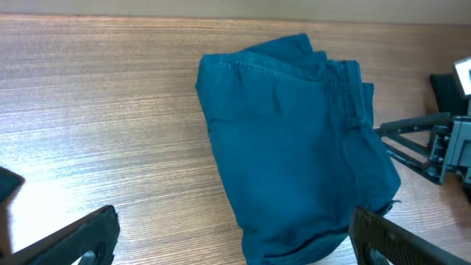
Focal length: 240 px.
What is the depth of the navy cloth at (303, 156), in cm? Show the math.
Real size ≈ 32.5 cm
Opposite edges: (270, 41), (331, 252)
Size in pixels = √((331 - 270)² + (252 - 41)²) = 220 px
Depth = focal length × real size / size in pixels = 240 × 32.5 / 220 = 35.5 cm
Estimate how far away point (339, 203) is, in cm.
31.9
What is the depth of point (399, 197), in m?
0.375
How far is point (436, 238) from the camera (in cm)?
36.9
